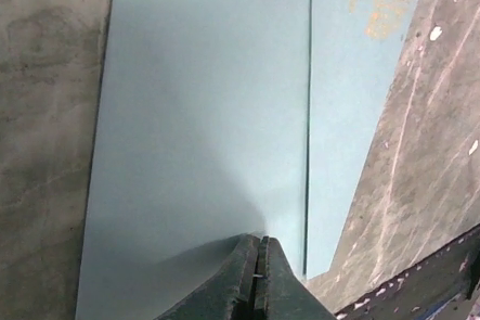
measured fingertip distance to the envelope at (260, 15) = 6.9 cm
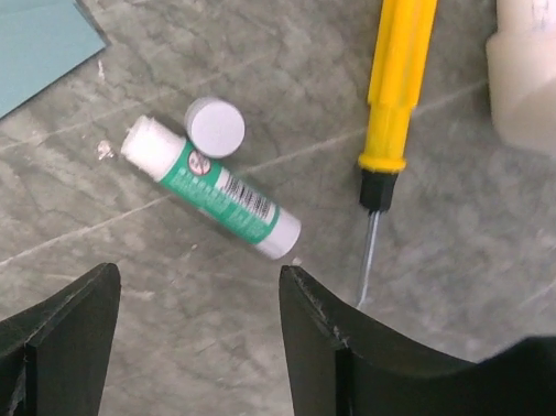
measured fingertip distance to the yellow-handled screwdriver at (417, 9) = 12.6 cm
